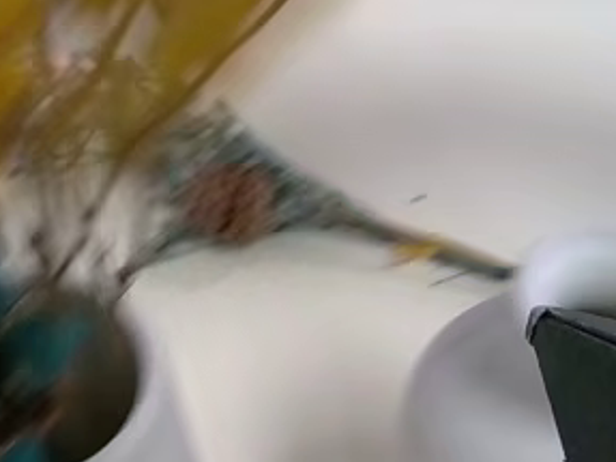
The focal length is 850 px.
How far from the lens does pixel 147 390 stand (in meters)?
0.148

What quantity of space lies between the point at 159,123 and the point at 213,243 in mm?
259

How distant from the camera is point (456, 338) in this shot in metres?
0.198

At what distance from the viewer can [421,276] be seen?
14.41 inches

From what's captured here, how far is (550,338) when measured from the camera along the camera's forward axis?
0.104 metres

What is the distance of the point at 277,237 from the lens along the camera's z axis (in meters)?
0.378

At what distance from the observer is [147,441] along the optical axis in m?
0.150

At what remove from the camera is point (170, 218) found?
0.370 meters

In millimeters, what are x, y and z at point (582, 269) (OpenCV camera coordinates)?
(58, 9, 192)

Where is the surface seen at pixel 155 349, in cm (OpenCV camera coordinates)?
(-2.8, 2.2, 15.3)

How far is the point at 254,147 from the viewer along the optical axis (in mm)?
367

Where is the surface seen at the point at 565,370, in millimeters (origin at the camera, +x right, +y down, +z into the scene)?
(29, 16, 101)

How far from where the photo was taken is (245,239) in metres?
0.368
